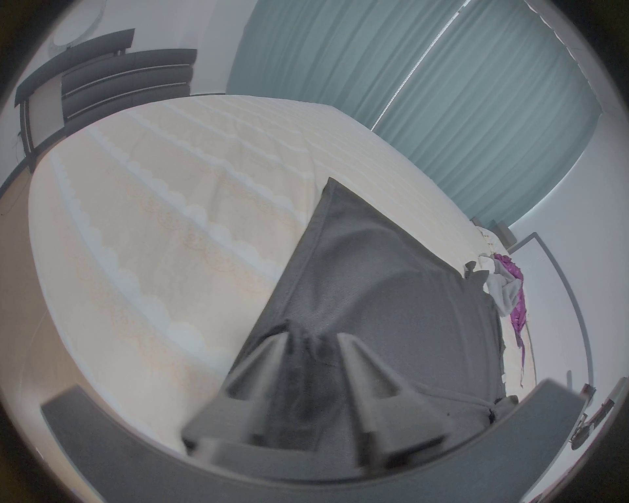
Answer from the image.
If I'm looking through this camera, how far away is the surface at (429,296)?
208 millimetres

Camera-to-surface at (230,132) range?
227 millimetres

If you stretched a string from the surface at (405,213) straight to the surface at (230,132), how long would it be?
368 millimetres

